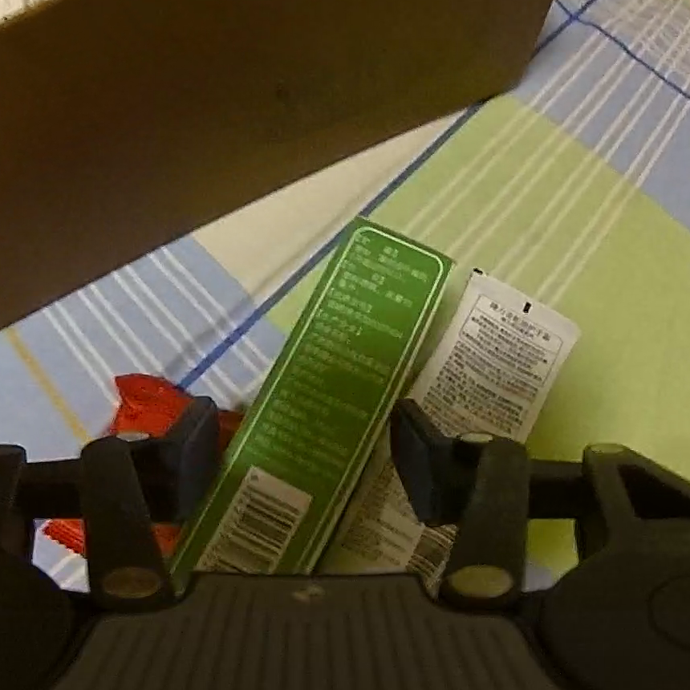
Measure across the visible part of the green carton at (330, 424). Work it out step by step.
True size: about 3.0 cm
Edges: (260, 389), (372, 446)
Size in pixels = sqrt((372 - 260)^2 + (446 - 389)^2) = 126 px
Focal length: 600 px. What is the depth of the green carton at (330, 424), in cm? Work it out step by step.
Depth = focal length * true size / size in pixels = 600 * 3.0 / 126 = 14.3 cm
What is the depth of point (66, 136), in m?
0.141
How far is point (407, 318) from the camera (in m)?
0.147
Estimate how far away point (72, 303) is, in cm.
20.6
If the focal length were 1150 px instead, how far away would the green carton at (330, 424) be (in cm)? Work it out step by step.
Depth = focal length * true size / size in pixels = 1150 * 3.0 / 126 = 27.4 cm
